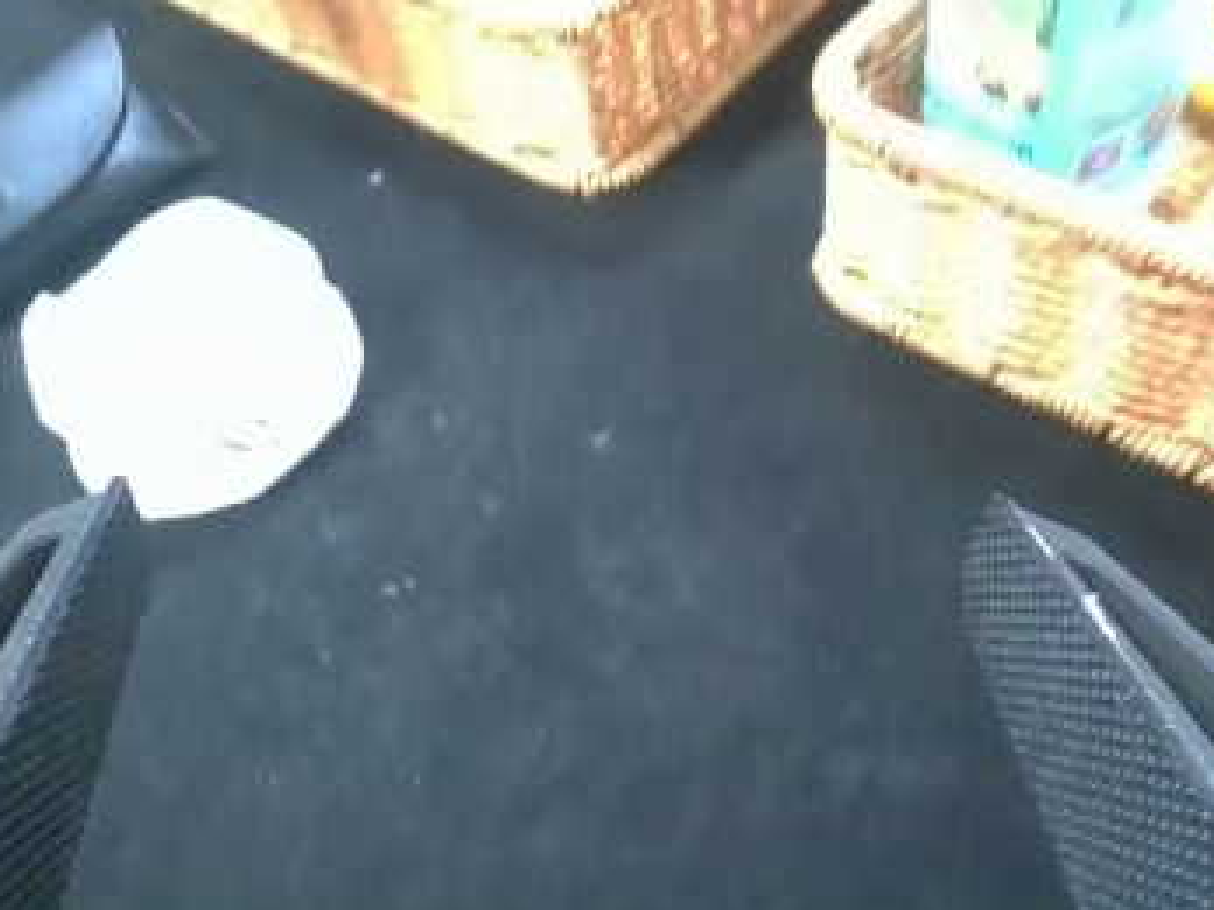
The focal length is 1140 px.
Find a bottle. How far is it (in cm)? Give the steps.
Pixel: (1061, 19)
Edges: (930, 8), (1187, 76)
Apparent size = sqrt((1187 - 930)^2 + (76 - 8)^2) = 266 px
Physical size ≈ 6.5 cm
Distance from the camera = focal length * physical size / apparent size = 1140 * 6.5 / 266 = 27.9 cm
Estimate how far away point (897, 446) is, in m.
0.307
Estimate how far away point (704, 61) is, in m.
0.375
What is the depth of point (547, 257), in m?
0.376
